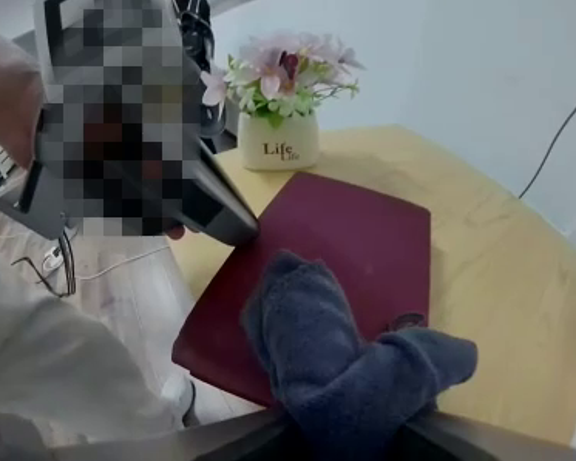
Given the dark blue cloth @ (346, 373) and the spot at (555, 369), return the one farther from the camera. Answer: the spot at (555, 369)
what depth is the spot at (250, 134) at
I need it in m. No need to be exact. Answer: 0.34 m
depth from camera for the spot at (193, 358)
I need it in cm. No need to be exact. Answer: 13 cm
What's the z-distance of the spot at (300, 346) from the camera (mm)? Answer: 89 mm
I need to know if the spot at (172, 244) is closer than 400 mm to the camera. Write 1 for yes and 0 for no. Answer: 1
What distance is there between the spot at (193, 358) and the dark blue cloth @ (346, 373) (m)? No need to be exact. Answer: 0.10 m
